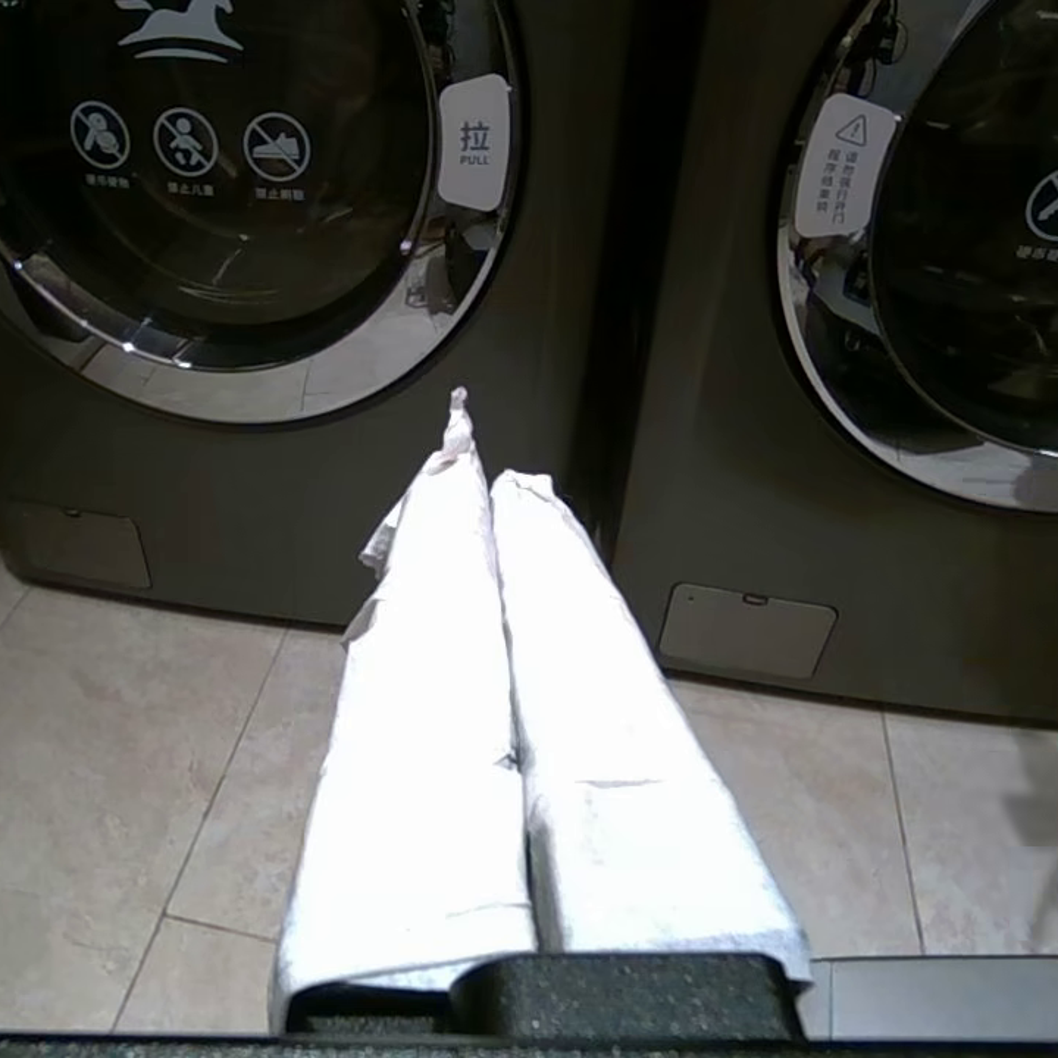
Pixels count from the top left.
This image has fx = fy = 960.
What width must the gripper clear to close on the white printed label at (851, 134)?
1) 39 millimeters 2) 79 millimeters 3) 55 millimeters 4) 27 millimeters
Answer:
3) 55 millimeters
